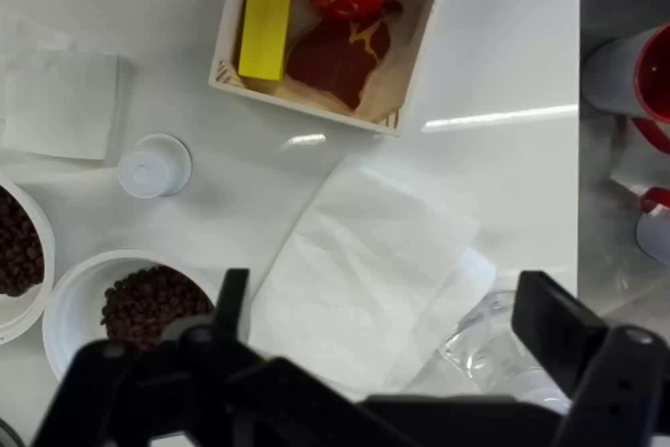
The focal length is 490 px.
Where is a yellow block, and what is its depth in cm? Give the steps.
Pixel: (265, 33)
Edges: (242, 29), (285, 35)
Apparent size = sqrt((285 - 242)^2 + (35 - 29)^2) = 43 px
Physical size ≈ 2.9 cm
Depth = focal length * physical size / apparent size = 490 * 2.9 / 43 = 33.0 cm
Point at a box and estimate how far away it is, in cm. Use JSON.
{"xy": [387, 93], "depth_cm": 36.6}
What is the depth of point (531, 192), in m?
0.387
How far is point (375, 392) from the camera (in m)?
0.424
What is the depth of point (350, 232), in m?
0.395
